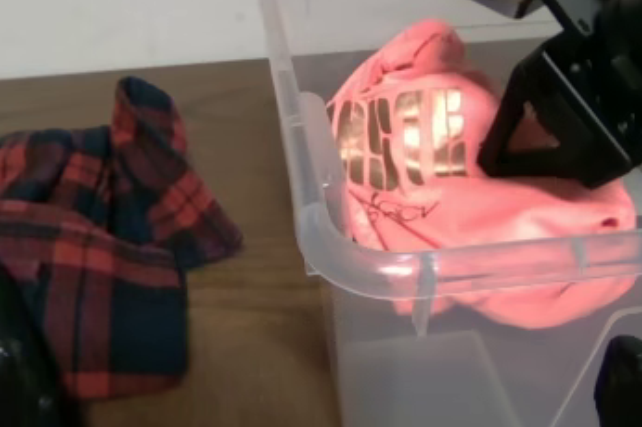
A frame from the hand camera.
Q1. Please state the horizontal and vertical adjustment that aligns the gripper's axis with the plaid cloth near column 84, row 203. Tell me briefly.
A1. The gripper should go 119 mm left and 98 mm down.

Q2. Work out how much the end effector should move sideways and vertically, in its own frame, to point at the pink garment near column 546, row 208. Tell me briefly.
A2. You'd move 112 mm right and 68 mm down.

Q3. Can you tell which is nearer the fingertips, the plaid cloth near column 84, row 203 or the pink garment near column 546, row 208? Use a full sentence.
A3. Looking at the plaid cloth and the pink garment, the one closer to the robot's fingers is the pink garment.

